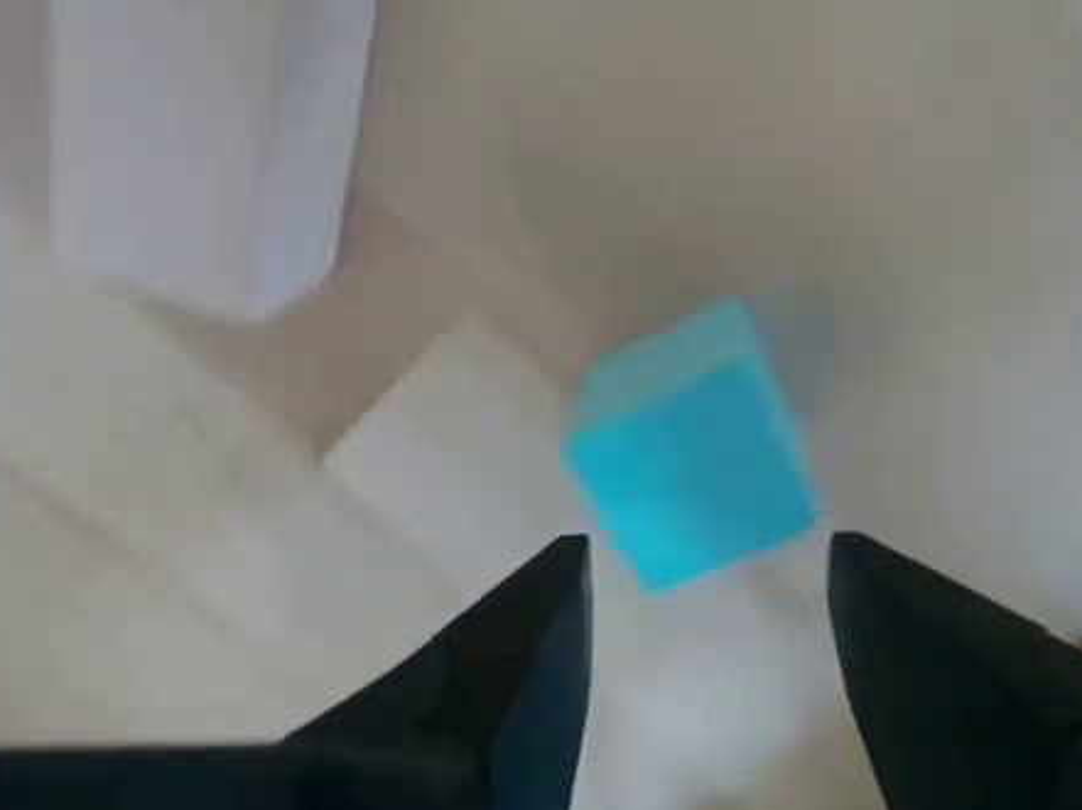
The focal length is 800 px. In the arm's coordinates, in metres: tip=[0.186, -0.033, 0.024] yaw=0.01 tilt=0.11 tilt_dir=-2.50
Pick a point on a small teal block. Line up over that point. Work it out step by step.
Small teal block: at (695, 479)
Going straight down, the gripper lands at: (714, 566)
Offset right in the picture: about -0.003 m
Offset up in the picture: about 0.012 m
Picture right, in the arm's axes = (cos(yaw), sin(yaw)) = (cos(0.01), sin(0.01)) = (1.000, 0.010)
Picture up, in the arm's axes = (-sin(yaw), cos(yaw)) = (-0.010, 1.000)
Move = offset right * picture right + offset up * picture up = -0.003 * (1.000, 0.010) + 0.012 * (-0.010, 1.000) = (-0.003, 0.012) m
New position = tip + move = (0.186, -0.033) + (-0.003, 0.012) = (0.183, -0.021) m
Distance to move = sqrt((-0.003)^2 + 0.012^2) = 0.012 m
Lined up to begin with (within 0.02 m)? 0.012 < 0.02, so yes
